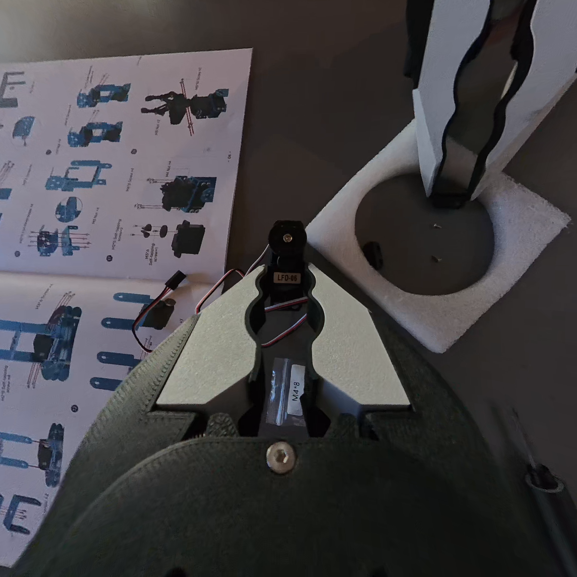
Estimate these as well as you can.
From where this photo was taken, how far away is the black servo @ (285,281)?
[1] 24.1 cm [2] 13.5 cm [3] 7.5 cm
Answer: [2] 13.5 cm
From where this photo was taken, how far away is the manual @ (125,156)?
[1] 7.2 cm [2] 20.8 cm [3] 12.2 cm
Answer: [2] 20.8 cm
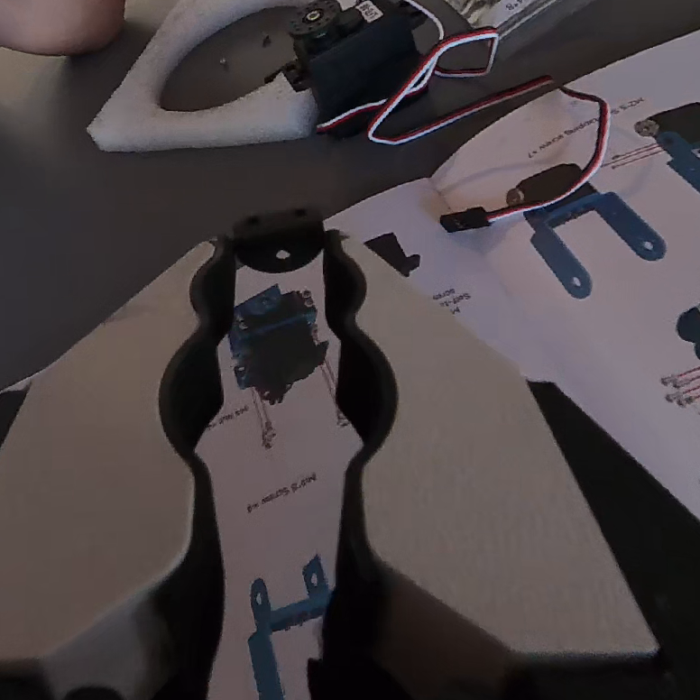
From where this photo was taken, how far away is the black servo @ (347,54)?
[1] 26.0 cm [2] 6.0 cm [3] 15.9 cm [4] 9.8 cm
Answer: [1] 26.0 cm
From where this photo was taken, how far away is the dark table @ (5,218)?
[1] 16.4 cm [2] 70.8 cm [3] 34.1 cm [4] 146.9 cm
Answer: [3] 34.1 cm
